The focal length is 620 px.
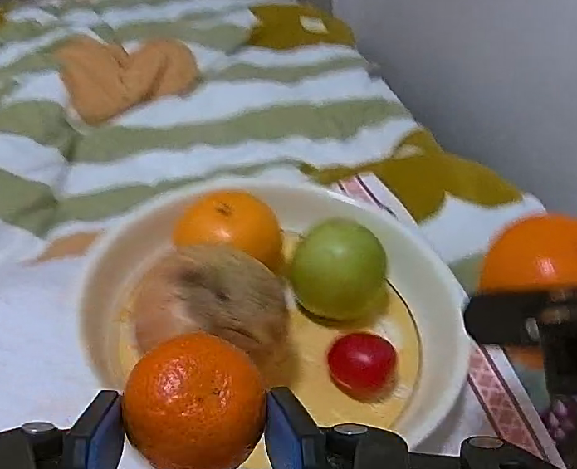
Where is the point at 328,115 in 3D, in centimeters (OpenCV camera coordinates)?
(5.7, -16.3, 84.7)

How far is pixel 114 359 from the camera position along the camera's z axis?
291 mm

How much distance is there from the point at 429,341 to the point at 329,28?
89.6 centimetres

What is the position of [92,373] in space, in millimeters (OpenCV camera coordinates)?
(-85, 61, 258)

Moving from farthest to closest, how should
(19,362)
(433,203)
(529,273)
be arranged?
(433,203) > (19,362) > (529,273)

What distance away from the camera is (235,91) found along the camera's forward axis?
2.905 ft

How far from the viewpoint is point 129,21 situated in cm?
107.1

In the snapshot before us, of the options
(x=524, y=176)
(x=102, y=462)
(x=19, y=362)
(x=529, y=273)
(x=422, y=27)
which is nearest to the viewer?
(x=102, y=462)

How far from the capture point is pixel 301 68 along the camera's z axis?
94.5 cm

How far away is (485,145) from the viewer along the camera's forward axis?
38.69 inches

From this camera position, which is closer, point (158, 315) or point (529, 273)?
point (529, 273)

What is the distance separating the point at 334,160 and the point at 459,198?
235mm

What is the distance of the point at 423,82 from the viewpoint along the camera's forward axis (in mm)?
1104

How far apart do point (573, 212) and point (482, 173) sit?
29.2 cm

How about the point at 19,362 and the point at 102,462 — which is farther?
the point at 19,362

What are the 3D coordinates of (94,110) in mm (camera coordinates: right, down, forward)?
(-261, -172, 808)

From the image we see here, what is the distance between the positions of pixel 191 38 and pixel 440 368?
0.803 m

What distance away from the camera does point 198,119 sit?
2.758ft

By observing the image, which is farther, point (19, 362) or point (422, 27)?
point (422, 27)

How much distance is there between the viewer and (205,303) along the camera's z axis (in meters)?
0.255

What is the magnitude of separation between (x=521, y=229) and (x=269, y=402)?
0.111 metres

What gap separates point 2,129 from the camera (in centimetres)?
69.9

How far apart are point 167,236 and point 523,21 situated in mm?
707
